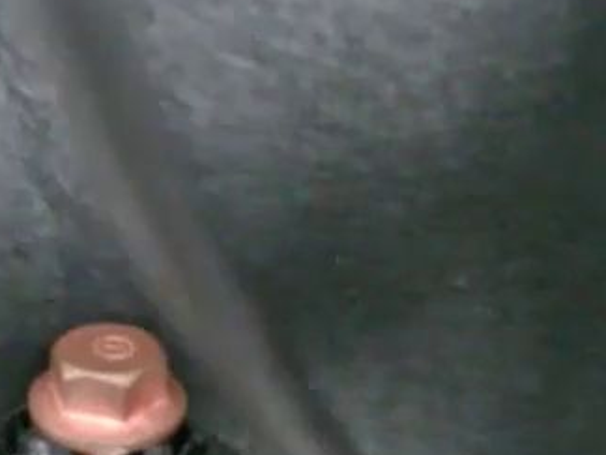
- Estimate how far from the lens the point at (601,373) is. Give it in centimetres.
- 13.3 centimetres
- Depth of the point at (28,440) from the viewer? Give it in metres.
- 0.106 metres
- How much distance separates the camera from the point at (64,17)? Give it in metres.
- 0.096 metres
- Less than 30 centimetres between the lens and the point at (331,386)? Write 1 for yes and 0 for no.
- 1
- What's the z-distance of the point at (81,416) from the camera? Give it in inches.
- 4.2 inches
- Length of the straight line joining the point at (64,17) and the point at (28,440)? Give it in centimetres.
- 5.3 centimetres
